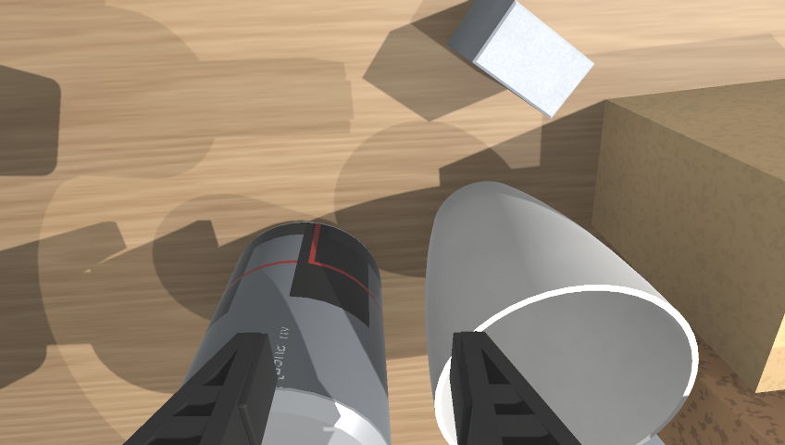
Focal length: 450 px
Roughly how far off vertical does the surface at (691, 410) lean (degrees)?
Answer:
0
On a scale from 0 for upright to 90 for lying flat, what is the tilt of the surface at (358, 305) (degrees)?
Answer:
0
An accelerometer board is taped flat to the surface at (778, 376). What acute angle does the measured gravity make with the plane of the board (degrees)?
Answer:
90
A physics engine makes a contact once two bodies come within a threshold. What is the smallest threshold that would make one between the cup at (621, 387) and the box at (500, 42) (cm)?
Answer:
3
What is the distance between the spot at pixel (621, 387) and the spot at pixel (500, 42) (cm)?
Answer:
13
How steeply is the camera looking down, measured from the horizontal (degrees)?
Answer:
63
